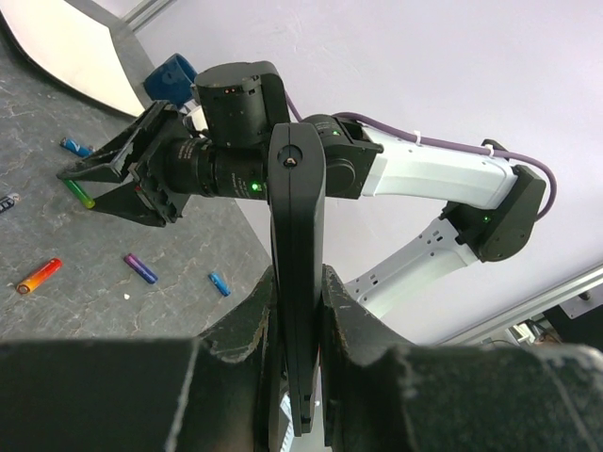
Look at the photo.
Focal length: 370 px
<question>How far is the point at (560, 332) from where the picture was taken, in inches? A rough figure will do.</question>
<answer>About 36 in.</answer>
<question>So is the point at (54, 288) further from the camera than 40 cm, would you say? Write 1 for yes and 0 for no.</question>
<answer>0</answer>
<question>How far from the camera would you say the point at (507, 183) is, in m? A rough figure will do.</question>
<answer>About 0.40 m.</answer>
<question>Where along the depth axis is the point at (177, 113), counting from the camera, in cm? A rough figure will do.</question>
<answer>About 37 cm.</answer>
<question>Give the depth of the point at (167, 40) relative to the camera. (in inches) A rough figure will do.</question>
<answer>About 34 in.</answer>
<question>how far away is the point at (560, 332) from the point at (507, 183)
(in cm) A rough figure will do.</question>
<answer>About 73 cm.</answer>
